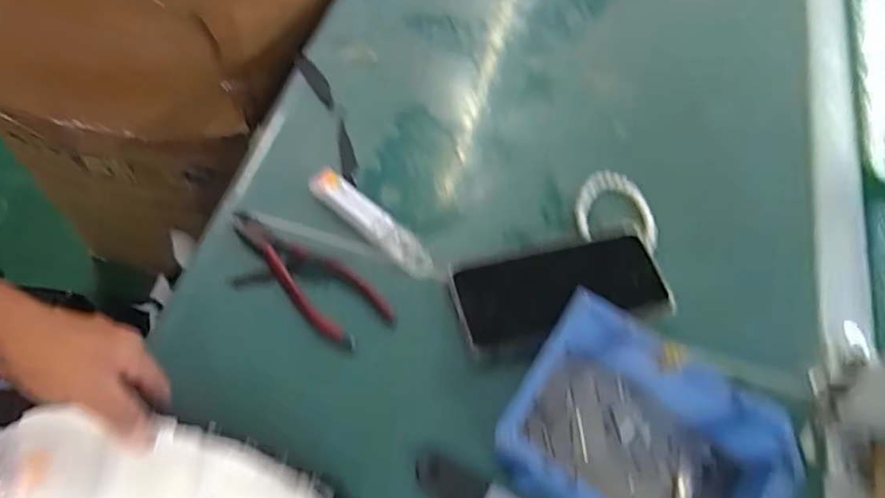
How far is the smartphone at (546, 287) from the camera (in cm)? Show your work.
Opposite edges: (458, 317), (658, 267)
Physical span parallel to the image plane ≈ 16.3 cm
Span in the image = √((658 − 458)² + (317 − 267)²) = 206 px
Focal length ≈ 590 px
Depth = focal length × physical span ÷ span in the image = 590 × 16.3 ÷ 206 = 46.7 cm
